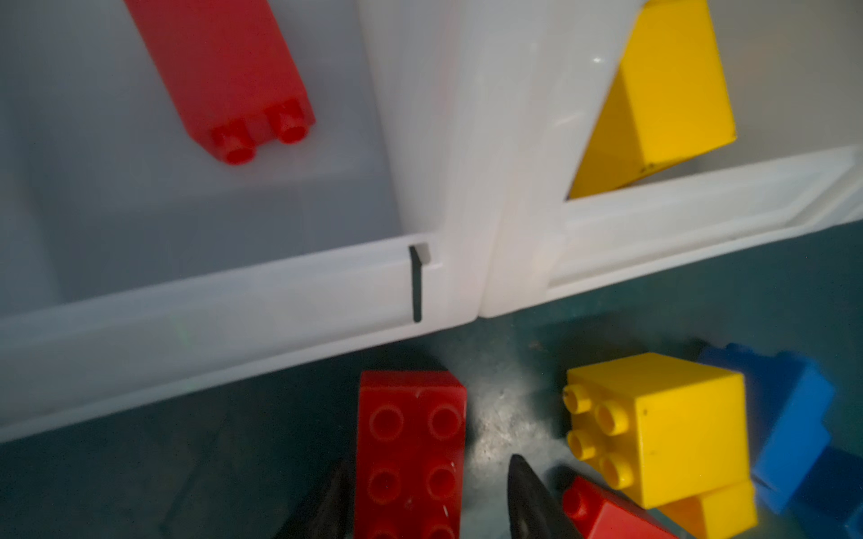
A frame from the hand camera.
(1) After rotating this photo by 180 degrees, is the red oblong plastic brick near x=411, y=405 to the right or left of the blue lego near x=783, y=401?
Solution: right
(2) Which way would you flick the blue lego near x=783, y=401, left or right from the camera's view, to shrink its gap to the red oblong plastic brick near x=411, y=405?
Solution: left
